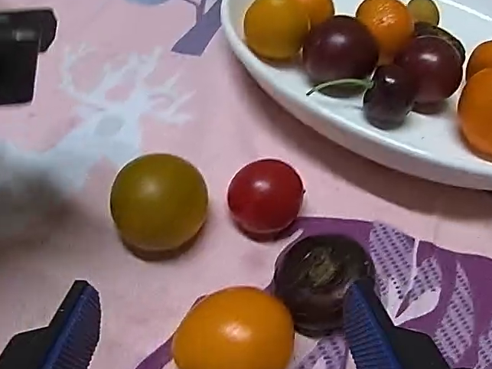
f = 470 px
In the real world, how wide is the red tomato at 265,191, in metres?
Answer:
The red tomato at 265,191: about 0.031 metres.
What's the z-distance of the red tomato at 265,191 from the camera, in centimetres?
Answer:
It's roughly 18.4 centimetres from the lens.
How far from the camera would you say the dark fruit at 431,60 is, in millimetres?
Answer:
Looks like 228 millimetres.
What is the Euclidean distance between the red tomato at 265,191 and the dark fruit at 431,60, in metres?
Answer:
Straight line: 0.123 metres.
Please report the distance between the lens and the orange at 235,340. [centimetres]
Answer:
Its depth is about 13.3 centimetres.
